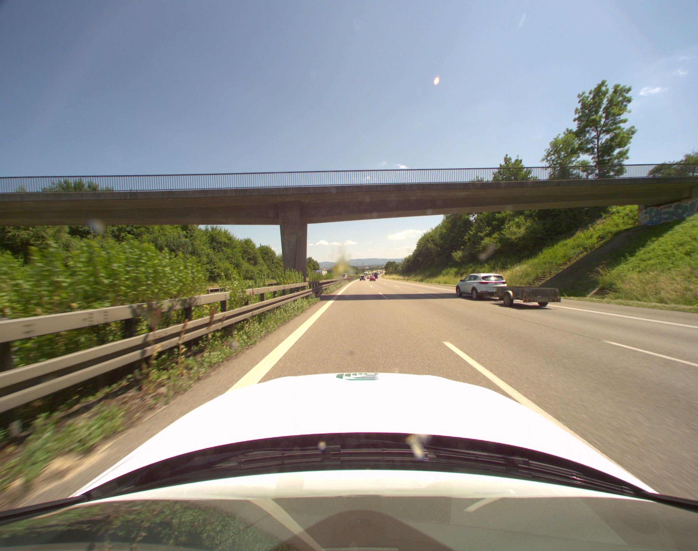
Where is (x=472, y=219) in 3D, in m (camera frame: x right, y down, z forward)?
(27.82, -12.51, 61.20)

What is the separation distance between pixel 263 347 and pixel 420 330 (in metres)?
4.11

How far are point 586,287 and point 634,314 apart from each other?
37.6 feet

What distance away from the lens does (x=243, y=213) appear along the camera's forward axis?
17631 mm

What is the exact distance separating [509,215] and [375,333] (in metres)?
42.6

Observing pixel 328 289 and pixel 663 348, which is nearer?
pixel 663 348

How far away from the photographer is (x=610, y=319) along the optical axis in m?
8.61

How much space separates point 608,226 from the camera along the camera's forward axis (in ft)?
83.9

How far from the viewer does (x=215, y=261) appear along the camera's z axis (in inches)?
1792

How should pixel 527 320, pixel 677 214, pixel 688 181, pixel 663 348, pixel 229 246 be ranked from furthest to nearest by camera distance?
1. pixel 229 246
2. pixel 677 214
3. pixel 688 181
4. pixel 527 320
5. pixel 663 348

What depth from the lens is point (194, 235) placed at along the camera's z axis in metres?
43.6

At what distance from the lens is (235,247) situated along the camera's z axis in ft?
195

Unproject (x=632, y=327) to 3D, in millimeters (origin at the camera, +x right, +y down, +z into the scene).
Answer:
(7779, 1483, 7296)

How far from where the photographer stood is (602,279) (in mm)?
18211

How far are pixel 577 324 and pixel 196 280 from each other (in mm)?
10319

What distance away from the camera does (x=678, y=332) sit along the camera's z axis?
6.69 m

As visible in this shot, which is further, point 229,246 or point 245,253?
point 245,253

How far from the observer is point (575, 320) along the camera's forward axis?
8533 mm

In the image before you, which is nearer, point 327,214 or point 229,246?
point 327,214

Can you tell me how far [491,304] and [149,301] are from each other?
14047 mm

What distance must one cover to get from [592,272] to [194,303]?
26715mm

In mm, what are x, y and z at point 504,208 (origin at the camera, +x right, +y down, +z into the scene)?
(12026, -5115, 20816)

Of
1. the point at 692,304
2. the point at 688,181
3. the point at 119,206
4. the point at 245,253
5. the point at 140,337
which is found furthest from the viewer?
the point at 245,253
